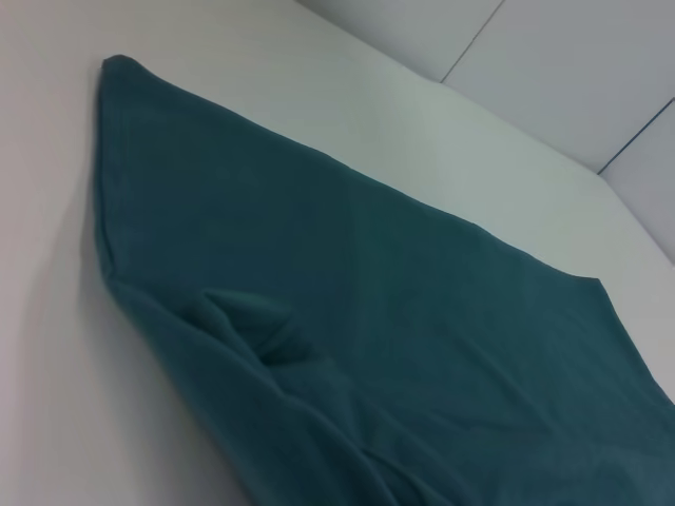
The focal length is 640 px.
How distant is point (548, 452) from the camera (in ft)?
1.328

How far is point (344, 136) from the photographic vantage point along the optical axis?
57.9 centimetres

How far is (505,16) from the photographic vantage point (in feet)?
2.815

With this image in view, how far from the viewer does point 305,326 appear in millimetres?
355

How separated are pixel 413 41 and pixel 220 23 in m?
0.339

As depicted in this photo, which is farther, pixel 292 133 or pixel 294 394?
pixel 292 133

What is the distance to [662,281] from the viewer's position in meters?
0.846

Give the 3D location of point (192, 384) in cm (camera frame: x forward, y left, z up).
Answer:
(28.1, 6.0, -5.6)

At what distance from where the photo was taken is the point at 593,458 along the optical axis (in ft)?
1.415

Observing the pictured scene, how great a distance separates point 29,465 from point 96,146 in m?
0.200

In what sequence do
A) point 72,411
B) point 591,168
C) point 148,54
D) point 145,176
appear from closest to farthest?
point 72,411
point 145,176
point 148,54
point 591,168

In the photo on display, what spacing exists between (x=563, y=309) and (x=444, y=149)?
22.9 cm

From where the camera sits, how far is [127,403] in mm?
259

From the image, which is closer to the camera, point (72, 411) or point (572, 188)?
point (72, 411)

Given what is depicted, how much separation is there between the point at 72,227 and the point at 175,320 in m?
0.070

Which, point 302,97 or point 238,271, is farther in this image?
point 302,97

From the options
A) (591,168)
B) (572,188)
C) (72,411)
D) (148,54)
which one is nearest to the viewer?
(72,411)

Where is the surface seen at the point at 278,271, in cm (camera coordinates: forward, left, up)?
(37.7, 3.0, -0.8)

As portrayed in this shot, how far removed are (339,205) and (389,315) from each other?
0.105m

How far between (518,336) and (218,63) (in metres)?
0.326

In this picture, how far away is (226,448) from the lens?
26.9 centimetres

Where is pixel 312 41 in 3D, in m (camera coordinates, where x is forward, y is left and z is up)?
(0.710, 0.019, 0.238)

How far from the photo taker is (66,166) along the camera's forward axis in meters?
0.339
